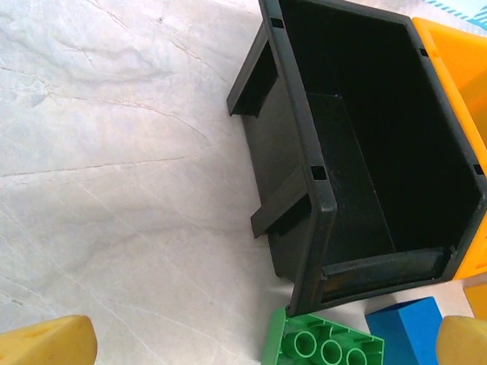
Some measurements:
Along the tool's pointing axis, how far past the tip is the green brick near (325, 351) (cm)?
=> Something like 7 centimetres.
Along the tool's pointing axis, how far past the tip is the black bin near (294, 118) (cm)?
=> Something like 9 centimetres.
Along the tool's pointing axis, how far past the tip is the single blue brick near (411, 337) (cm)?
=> Something like 7 centimetres.
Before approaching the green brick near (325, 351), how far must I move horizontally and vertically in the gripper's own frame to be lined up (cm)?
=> Aligning the claw with the green brick near (325, 351) in the gripper's frame takes 3 centimetres to the right and 8 centimetres down.
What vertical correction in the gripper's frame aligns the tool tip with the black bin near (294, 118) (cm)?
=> The TCP, moving up or down in gripper coordinates to center on the black bin near (294, 118), needs to go 4 centimetres up.
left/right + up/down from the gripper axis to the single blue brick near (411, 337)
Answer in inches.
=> The alignment correction needed for the single blue brick near (411, 337) in gripper coordinates is 3 inches to the right and 3 inches down.
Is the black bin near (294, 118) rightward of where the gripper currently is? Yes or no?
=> yes
